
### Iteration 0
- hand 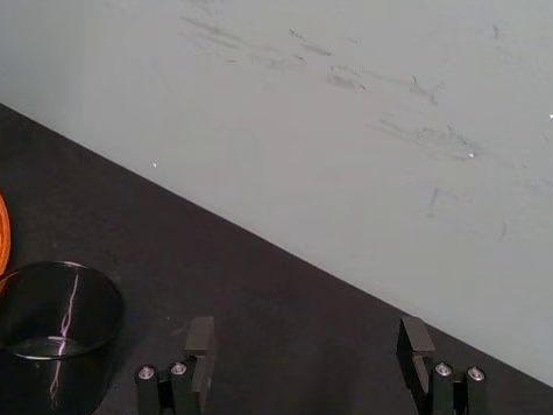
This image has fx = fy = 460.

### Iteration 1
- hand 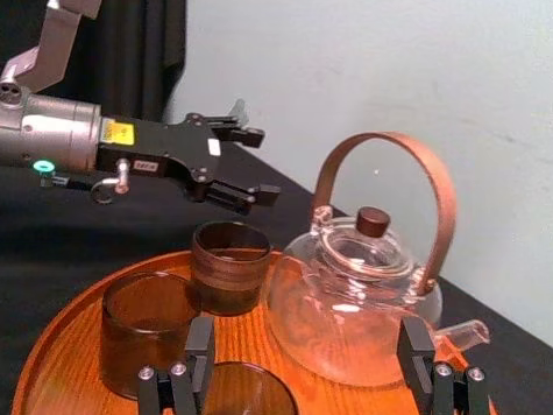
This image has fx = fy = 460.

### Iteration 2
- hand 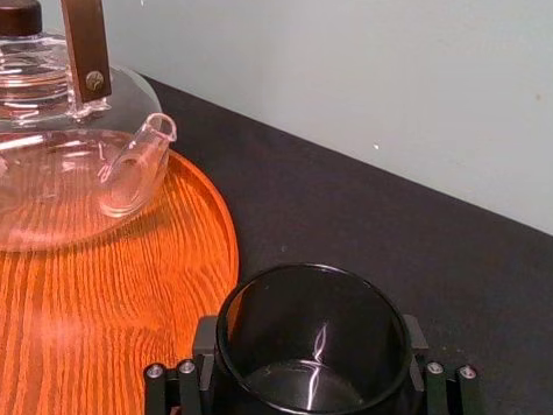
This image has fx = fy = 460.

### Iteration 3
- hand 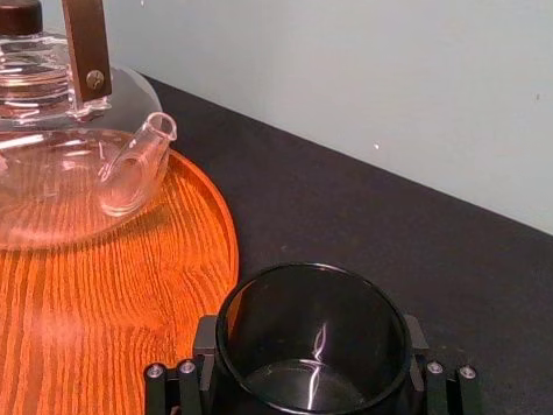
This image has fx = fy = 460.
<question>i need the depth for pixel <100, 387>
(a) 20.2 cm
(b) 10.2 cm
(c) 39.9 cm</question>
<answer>(a) 20.2 cm</answer>
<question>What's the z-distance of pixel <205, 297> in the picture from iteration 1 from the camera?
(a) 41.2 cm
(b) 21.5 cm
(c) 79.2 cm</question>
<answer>(a) 41.2 cm</answer>
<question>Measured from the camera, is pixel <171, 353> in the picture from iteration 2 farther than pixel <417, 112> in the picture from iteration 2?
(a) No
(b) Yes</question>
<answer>(a) No</answer>
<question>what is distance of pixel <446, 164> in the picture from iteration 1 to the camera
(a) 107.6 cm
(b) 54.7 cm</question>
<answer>(b) 54.7 cm</answer>
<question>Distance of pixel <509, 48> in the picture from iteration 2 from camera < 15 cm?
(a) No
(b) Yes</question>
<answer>(a) No</answer>
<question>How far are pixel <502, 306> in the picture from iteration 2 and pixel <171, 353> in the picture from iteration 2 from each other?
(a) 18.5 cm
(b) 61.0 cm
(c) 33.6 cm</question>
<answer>(a) 18.5 cm</answer>
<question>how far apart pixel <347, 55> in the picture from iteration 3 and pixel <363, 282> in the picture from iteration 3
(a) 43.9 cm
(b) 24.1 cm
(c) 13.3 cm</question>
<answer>(b) 24.1 cm</answer>
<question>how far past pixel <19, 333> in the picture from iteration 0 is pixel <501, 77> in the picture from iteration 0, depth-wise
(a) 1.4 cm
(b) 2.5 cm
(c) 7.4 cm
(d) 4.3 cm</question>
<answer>(c) 7.4 cm</answer>
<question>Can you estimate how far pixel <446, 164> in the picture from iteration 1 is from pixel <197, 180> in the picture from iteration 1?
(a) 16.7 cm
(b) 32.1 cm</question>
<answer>(b) 32.1 cm</answer>
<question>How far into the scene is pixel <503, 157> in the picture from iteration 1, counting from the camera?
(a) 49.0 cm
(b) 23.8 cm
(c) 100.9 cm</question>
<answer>(a) 49.0 cm</answer>
